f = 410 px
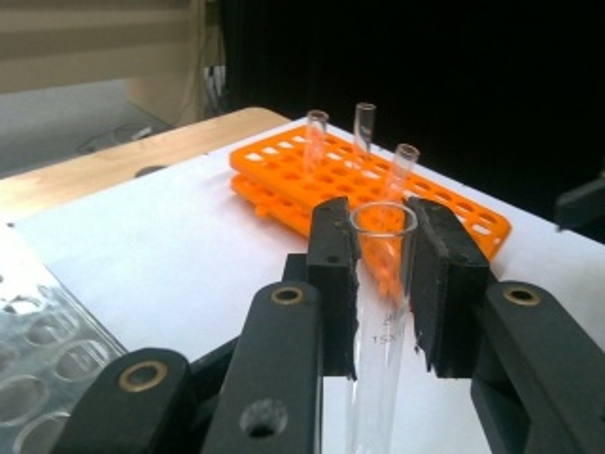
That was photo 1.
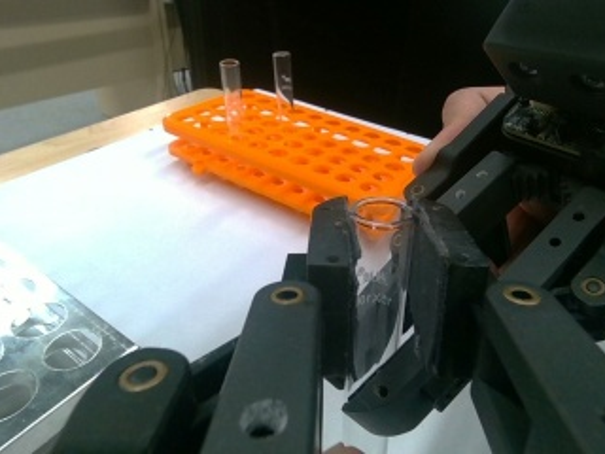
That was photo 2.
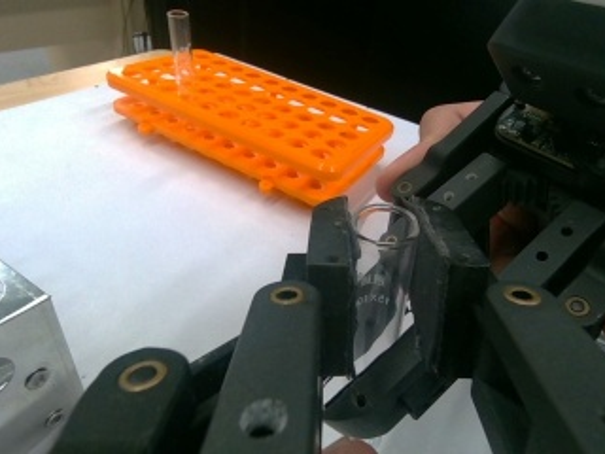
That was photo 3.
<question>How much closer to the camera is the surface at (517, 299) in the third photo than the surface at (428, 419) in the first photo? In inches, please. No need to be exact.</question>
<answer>7</answer>
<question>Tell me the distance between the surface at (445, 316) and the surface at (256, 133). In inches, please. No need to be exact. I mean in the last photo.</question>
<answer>11</answer>
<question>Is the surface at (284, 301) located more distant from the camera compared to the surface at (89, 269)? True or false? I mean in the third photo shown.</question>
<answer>False</answer>
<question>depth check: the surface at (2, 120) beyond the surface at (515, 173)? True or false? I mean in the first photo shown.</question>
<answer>True</answer>
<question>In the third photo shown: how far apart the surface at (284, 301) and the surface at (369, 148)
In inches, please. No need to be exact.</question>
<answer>11</answer>
